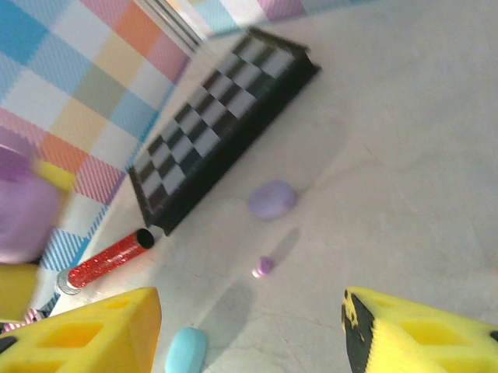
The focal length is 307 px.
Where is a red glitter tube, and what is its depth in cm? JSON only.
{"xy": [109, 260], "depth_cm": 51.7}
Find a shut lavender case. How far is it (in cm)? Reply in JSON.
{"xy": [272, 199], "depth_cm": 36.5}
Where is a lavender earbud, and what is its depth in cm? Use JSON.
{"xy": [262, 266], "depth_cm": 34.9}
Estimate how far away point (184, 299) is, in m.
0.416
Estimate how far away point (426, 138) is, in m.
0.313
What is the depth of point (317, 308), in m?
0.304
